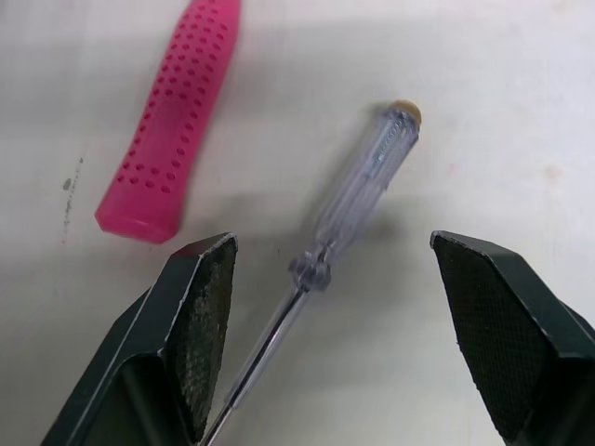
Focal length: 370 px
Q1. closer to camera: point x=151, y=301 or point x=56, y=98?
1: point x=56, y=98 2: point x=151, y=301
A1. 2

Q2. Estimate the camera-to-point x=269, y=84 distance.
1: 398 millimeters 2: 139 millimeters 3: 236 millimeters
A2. 2

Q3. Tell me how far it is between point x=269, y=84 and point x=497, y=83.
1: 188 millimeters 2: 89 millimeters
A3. 2

